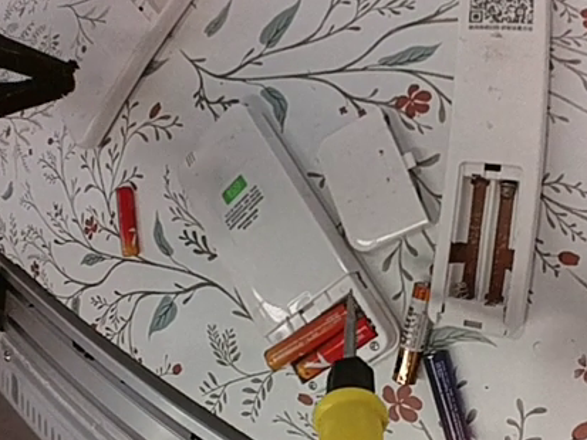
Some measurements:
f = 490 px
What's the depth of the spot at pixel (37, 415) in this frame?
14.3 in.

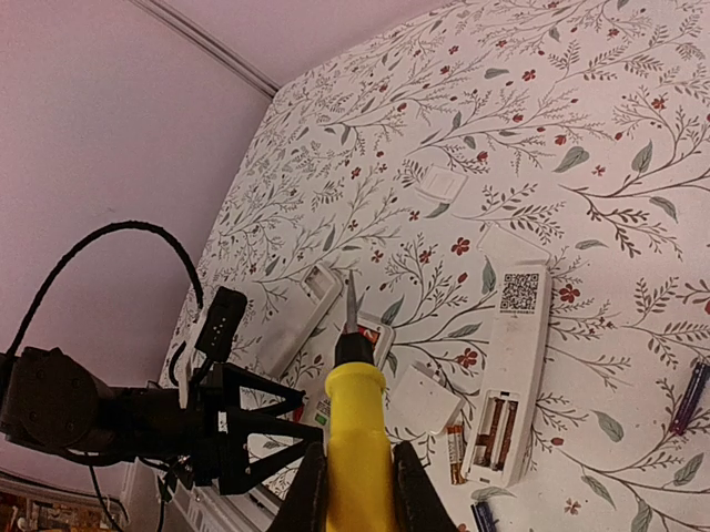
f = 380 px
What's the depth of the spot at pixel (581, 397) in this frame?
7.9 in.

